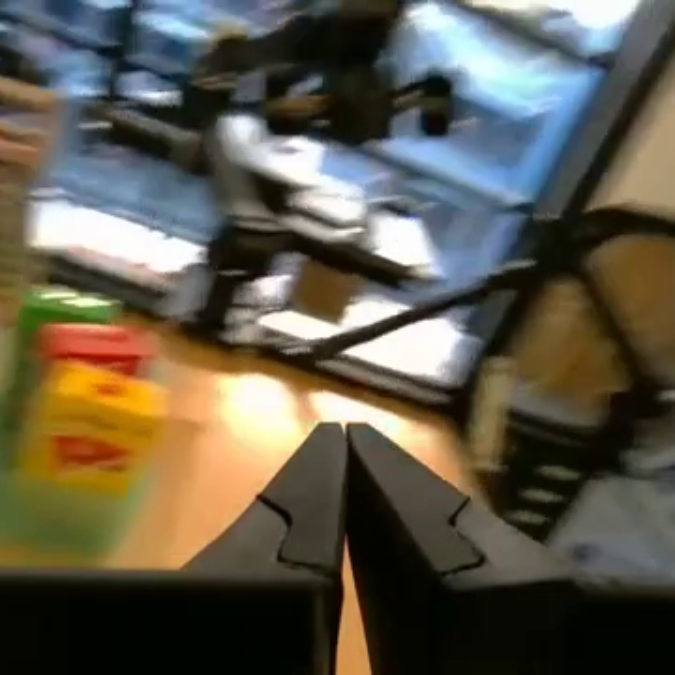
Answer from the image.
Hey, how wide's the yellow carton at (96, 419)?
The span of the yellow carton at (96, 419) from edge to edge is 8.3 centimeters.
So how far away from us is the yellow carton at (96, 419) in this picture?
The yellow carton at (96, 419) appears at a camera distance of 40.0 centimeters.
